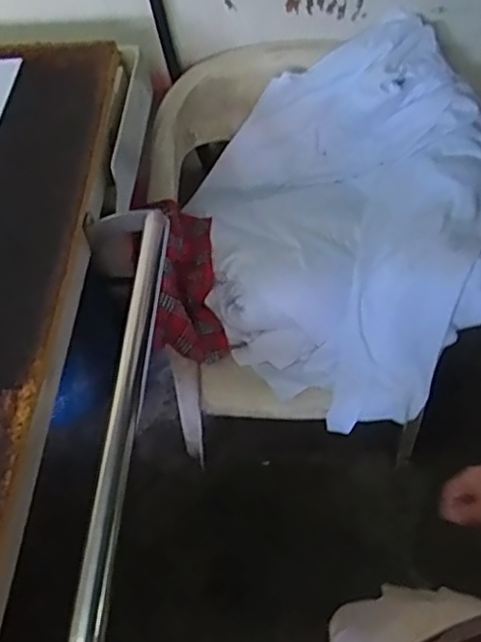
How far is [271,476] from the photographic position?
1.433 metres

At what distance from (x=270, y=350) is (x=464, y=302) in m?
0.342

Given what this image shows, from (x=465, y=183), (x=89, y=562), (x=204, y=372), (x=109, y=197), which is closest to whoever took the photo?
(x=89, y=562)

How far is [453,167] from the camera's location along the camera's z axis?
103.2cm

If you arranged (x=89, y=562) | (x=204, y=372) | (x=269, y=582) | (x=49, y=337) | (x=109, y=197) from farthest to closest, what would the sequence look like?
1. (x=269, y=582)
2. (x=204, y=372)
3. (x=109, y=197)
4. (x=49, y=337)
5. (x=89, y=562)

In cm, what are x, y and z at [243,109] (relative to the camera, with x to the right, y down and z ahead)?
(0.6, -39.4, 119.8)

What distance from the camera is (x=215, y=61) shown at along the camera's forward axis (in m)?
1.135

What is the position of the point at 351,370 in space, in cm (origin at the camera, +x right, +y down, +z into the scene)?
(19.9, 9.0, 110.9)

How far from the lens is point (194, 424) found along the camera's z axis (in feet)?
4.314

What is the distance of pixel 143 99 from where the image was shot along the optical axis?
3.600 ft

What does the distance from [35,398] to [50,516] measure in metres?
0.795

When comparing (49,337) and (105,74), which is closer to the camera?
(49,337)

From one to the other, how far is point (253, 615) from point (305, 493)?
0.298 m

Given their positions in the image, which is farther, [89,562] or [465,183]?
[465,183]

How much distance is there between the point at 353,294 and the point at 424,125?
31.0 cm

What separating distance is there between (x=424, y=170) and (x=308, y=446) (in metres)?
0.706

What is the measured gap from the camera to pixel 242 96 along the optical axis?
3.872 ft

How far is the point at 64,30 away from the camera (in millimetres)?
1030

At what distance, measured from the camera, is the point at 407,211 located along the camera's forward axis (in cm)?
105.3

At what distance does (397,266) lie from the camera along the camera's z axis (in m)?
1.072

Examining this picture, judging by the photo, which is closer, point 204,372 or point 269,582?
point 204,372

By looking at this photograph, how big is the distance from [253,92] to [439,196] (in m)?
0.396

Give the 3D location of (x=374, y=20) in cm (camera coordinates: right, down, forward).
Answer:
(23.4, -52.1, 111.9)
